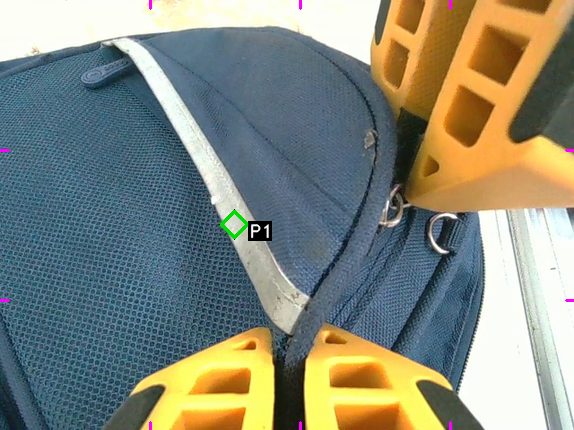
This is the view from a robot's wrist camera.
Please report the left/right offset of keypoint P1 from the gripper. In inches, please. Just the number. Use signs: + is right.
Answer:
-0.6
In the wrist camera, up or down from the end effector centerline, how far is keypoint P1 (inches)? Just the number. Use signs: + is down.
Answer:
-1.0
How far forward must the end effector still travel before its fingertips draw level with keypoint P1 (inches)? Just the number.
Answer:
0.7
